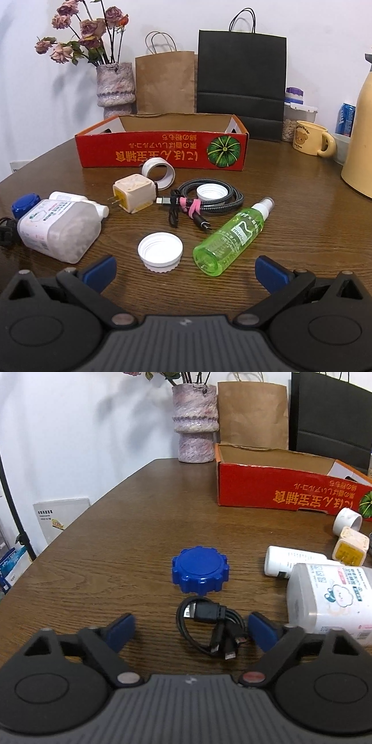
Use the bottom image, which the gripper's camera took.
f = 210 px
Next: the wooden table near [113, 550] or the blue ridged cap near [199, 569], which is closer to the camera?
The blue ridged cap

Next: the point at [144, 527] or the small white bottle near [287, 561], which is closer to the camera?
The small white bottle near [287, 561]

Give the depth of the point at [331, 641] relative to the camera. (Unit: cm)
Approximately 7.3 cm

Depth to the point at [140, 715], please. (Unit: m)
Approximately 0.042 m

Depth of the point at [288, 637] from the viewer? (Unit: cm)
Approximately 8.3 cm

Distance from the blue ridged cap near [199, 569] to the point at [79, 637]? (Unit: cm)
Approximately 11.7 cm

